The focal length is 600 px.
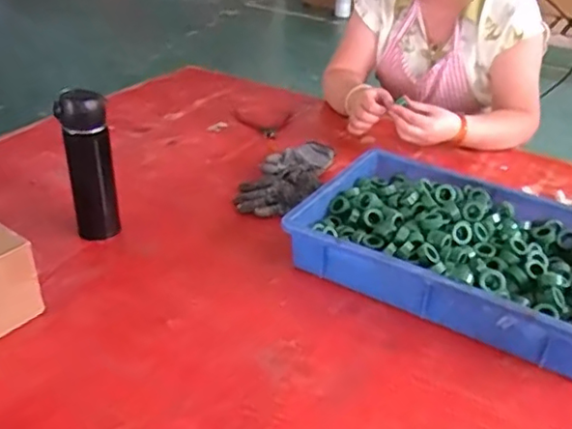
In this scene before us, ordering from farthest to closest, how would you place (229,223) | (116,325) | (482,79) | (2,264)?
1. (482,79)
2. (229,223)
3. (116,325)
4. (2,264)

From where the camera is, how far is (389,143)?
1.236 metres

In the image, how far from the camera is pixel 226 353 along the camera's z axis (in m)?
0.709

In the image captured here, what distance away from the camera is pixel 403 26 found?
4.379 ft

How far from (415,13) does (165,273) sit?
84.3 cm

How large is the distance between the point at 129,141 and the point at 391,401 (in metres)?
0.782

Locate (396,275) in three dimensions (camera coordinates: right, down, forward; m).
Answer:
(0.138, 0.077, 0.748)

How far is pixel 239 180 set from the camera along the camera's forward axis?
1.036m

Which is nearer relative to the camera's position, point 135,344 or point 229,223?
point 135,344

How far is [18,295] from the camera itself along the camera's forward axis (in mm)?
708

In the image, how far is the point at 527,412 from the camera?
0.642 m

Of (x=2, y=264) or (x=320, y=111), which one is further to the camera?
(x=320, y=111)

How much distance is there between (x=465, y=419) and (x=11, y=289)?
0.522 meters

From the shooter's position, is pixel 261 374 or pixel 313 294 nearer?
pixel 261 374

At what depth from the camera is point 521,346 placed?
27.50 inches

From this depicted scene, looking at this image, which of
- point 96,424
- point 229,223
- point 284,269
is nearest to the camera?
point 96,424

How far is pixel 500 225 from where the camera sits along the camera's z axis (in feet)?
2.798

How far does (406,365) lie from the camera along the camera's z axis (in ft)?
2.258

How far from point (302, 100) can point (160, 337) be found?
2.736ft

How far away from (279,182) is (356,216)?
0.639 ft

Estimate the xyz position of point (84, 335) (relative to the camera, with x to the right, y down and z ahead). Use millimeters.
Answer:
(-239, 144, 727)

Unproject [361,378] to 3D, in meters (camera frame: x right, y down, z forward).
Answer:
(0.085, 0.183, 0.671)

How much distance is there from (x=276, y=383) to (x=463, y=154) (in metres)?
0.755
